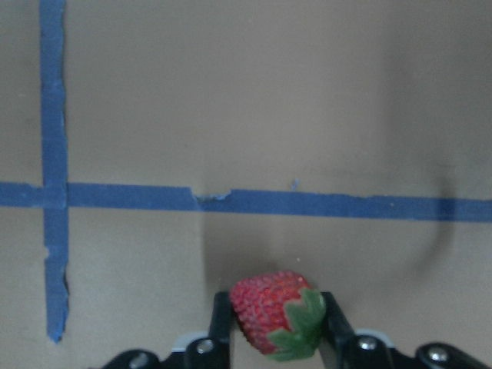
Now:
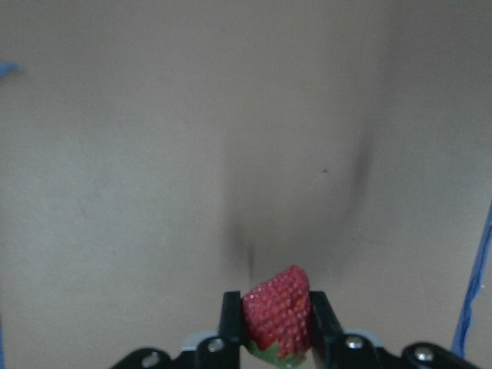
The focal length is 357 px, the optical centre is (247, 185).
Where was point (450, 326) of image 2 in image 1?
out of view
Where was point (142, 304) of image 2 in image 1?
out of view
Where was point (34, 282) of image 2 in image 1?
out of view
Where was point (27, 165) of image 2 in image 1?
out of view
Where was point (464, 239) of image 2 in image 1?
out of view
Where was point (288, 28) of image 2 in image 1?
[293, 236]
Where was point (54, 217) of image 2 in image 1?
out of view
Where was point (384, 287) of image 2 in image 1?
out of view
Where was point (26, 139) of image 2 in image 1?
out of view
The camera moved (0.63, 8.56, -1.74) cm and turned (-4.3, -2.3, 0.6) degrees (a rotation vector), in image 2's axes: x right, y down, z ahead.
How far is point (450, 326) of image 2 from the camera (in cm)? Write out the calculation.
Same point in image 1: out of view, so can't triangulate
Depth by eye ≈ 20.8 cm
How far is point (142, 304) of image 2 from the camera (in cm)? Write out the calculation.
Same point in image 1: out of view, so can't triangulate
Depth by eye ≈ 20.4 cm
